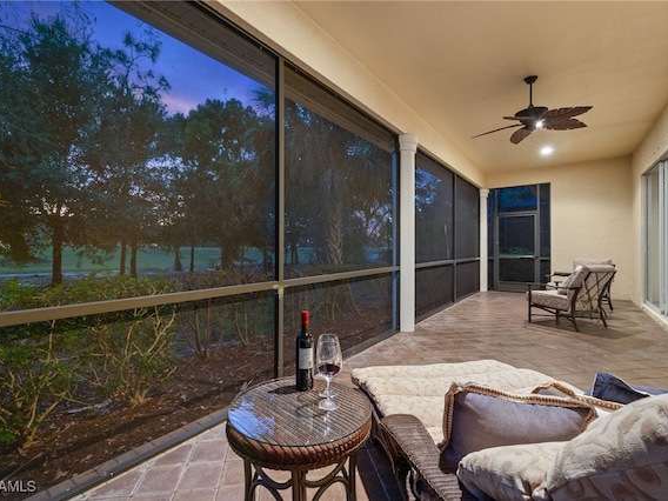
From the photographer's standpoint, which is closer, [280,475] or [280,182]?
[280,475]

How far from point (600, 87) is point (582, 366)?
3.45m

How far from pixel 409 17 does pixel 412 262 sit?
109 inches

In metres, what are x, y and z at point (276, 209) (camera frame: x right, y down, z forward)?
(-0.46, -0.33, 2.65)

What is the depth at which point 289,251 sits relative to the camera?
2819 mm

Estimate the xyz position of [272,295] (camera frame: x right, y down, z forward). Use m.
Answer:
(-0.50, 0.37, 2.64)

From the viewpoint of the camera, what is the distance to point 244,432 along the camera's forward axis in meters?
1.08

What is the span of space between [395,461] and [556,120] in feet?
14.7

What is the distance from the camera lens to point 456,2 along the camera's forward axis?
8.75 ft

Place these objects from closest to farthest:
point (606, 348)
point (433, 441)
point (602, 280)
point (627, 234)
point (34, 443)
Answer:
point (433, 441) → point (34, 443) → point (606, 348) → point (602, 280) → point (627, 234)

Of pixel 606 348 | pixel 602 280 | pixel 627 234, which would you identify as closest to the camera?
pixel 606 348

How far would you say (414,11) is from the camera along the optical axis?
275 cm

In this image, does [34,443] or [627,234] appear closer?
[34,443]

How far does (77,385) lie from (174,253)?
813 mm

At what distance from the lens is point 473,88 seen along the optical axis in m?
4.16

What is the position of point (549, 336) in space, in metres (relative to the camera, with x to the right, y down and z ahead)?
(2.81, 1.13, 4.30)

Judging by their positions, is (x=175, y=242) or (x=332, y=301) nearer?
(x=175, y=242)

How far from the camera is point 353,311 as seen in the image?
12.1 ft

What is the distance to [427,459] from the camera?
3.62ft

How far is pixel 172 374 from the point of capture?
2.00 m

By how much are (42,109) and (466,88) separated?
13.9 ft

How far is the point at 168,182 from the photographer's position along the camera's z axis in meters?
1.98

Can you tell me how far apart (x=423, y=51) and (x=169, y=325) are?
3.40 m
